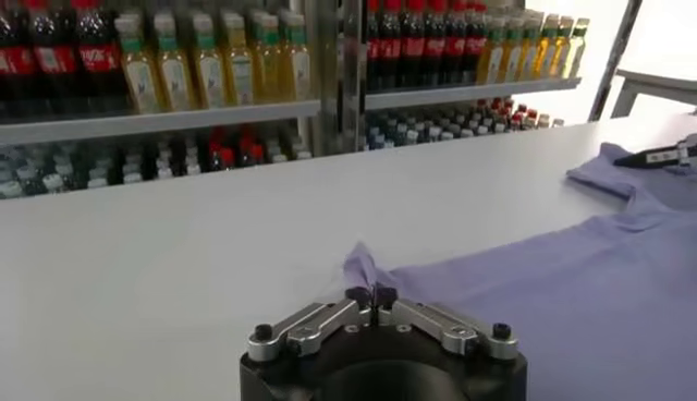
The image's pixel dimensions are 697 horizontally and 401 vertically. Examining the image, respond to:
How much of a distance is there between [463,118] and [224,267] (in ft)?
3.970

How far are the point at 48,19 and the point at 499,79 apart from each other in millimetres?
1172

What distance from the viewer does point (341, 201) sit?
35.3 cm

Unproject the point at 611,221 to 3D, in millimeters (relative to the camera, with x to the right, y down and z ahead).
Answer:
(240, 14, 326)

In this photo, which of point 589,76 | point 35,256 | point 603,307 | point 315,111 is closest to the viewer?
point 603,307

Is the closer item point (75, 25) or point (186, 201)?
point (186, 201)

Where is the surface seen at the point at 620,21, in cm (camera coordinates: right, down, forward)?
(92.9, -63.1, 121.7)

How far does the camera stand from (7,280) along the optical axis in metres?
0.245

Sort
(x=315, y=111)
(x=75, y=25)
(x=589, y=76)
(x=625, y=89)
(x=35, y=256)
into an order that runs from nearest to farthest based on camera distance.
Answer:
1. (x=35, y=256)
2. (x=75, y=25)
3. (x=315, y=111)
4. (x=625, y=89)
5. (x=589, y=76)

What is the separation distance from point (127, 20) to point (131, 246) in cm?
69.1

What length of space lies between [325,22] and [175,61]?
0.350 m

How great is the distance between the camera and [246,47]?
0.854m

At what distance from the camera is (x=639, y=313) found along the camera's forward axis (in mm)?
238

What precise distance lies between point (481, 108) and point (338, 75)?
2.489ft

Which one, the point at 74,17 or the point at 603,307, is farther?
the point at 74,17

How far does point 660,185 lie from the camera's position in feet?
1.328

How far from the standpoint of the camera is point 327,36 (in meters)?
0.851

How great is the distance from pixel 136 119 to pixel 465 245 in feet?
2.577

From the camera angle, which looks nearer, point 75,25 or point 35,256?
point 35,256

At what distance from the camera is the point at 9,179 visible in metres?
0.809

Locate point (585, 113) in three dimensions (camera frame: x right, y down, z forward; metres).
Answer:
(0.867, -0.337, 1.303)

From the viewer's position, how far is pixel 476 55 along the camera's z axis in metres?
1.082

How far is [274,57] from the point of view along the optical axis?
87.1 cm
